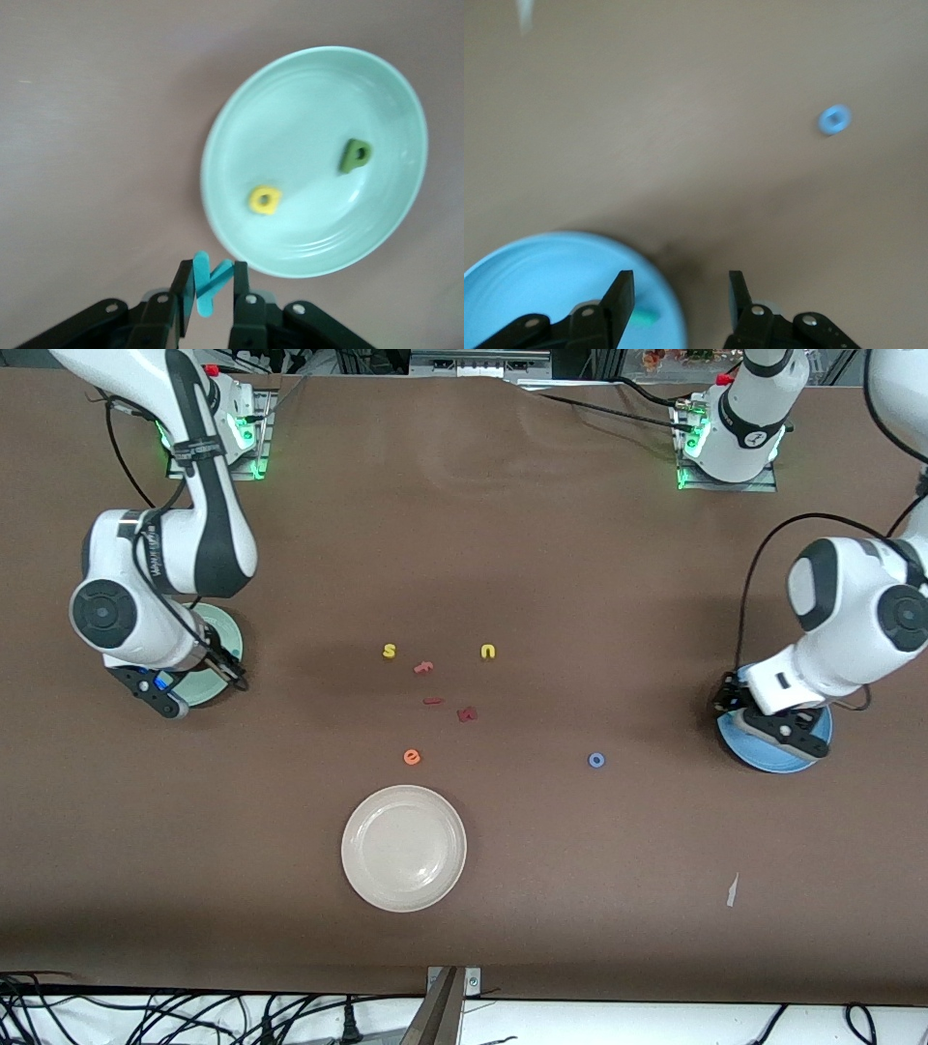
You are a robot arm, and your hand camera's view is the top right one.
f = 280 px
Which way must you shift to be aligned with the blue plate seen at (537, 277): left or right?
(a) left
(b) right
a
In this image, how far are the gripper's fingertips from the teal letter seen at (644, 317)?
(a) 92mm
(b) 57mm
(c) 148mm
a
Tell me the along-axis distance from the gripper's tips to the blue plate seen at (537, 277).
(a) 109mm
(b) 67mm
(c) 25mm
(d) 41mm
b
